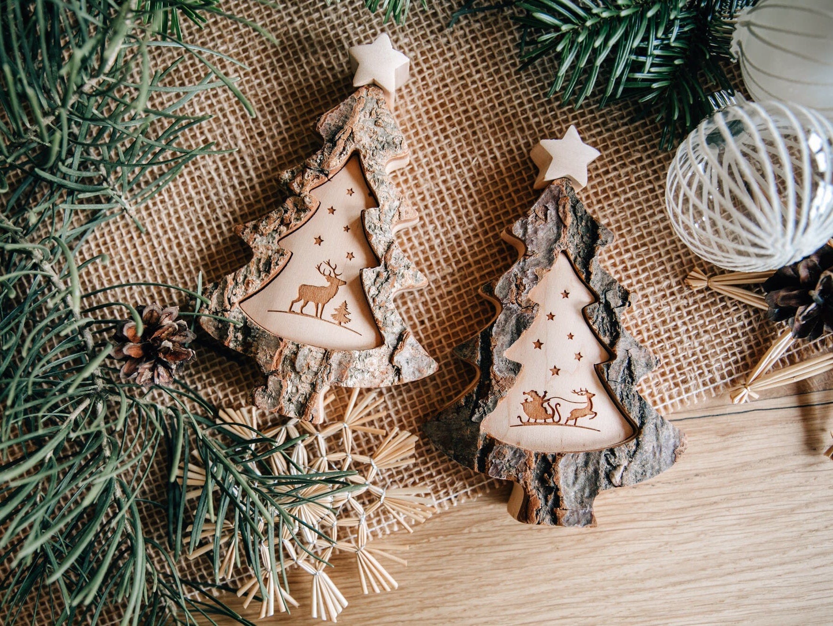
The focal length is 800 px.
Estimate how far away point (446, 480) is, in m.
0.302
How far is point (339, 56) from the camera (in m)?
0.304
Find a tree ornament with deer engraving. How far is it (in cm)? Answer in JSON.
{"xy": [555, 375], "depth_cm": 28.8}
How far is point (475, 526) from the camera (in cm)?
30.4
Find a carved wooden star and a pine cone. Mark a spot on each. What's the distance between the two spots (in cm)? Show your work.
Carved wooden star: pixel (379, 65), depth ≈ 28.9 cm
Pine cone: pixel (153, 345), depth ≈ 26.4 cm
Gap in the image plane ≈ 12.4 cm
Depth gap = 28.9 - 26.4 = 2.5 cm
Straight-line distance = √(gap in the image plane² + depth gap²) = √(12.4² + 2.5²) = 12.6 cm
